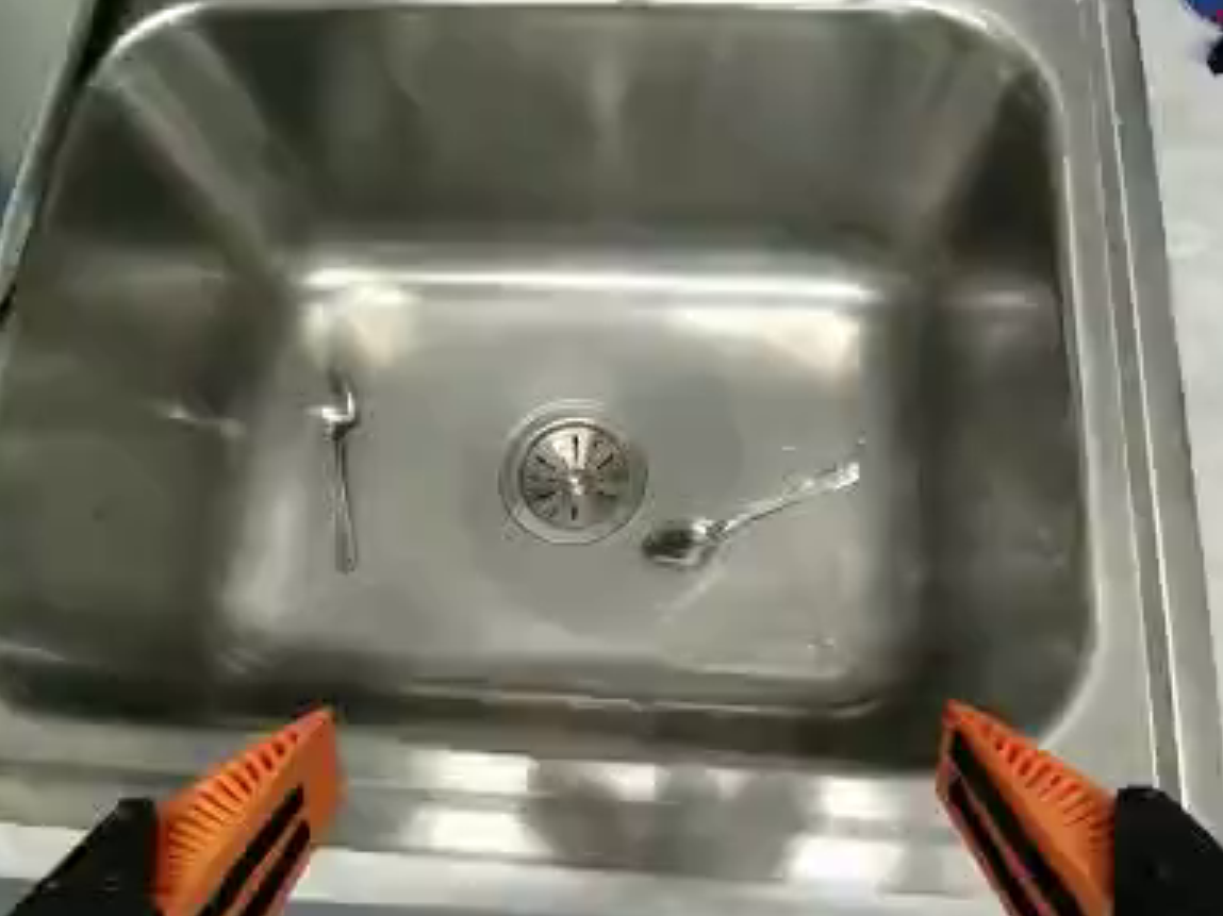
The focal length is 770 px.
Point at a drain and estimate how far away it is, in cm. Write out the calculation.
Pixel: (573, 470)
Edge pixels: (521, 430), (618, 527)
Span in pixels = √((618 - 521)² + (527 - 430)²) = 137 px
Actual span ≈ 10.9 cm
Depth = focal length × actual span / span in pixels = 770 × 10.9 / 137 = 61.3 cm
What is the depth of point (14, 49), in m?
0.431
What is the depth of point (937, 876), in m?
0.312
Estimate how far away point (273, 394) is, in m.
0.588
